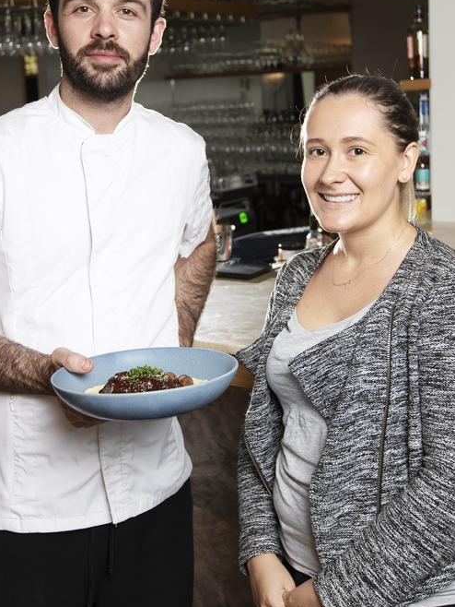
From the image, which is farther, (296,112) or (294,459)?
(296,112)

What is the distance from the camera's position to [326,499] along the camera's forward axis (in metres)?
1.29

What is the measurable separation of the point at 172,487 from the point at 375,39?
5769 millimetres

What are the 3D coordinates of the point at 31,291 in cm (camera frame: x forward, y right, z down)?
(147, -33, -2)

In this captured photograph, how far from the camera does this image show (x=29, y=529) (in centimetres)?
149

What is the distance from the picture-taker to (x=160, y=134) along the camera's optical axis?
1.64 metres

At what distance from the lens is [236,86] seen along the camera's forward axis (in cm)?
742

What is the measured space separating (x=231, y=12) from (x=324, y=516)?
4651mm

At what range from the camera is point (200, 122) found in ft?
22.8

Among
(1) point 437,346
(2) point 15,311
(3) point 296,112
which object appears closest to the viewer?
(1) point 437,346

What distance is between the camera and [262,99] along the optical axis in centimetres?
730

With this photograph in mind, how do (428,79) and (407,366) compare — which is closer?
(407,366)

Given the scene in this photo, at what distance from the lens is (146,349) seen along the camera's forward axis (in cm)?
148

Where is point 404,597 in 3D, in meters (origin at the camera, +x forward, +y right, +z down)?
(1.24, 0.25, 0.41)

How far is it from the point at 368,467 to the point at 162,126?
29.8 inches

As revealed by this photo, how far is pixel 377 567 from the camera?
123 centimetres

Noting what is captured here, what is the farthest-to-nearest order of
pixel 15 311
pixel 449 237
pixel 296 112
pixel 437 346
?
pixel 296 112
pixel 449 237
pixel 15 311
pixel 437 346

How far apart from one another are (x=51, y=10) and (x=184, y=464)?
868mm

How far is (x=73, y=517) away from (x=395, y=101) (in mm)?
869

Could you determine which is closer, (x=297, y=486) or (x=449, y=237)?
(x=297, y=486)

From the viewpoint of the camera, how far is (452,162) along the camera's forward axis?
3.38 meters

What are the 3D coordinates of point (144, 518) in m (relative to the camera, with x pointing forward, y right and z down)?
(1.58, -0.15, 0.39)

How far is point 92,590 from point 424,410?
2.26 feet
